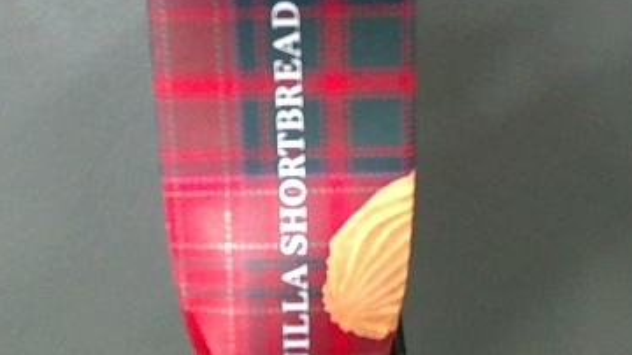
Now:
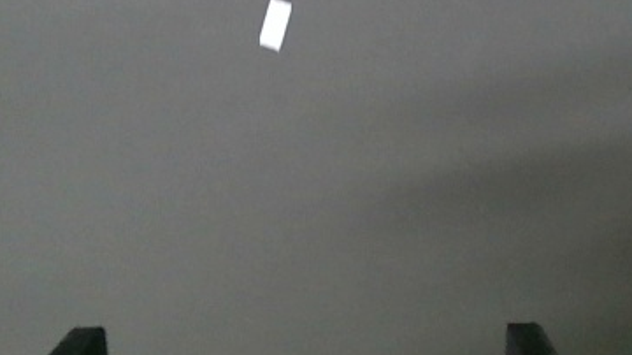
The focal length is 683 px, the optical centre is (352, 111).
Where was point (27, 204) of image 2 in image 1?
out of view
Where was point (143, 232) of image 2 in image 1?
out of view
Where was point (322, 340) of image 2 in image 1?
out of view
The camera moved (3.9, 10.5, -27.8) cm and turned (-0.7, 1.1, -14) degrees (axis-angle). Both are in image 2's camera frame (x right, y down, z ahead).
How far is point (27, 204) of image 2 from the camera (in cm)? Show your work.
Same point in image 1: out of view, so can't triangulate
Estimated depth: about 57.2 cm
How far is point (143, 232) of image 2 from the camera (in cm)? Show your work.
Same point in image 1: out of view, so can't triangulate
Estimated depth: about 57.7 cm
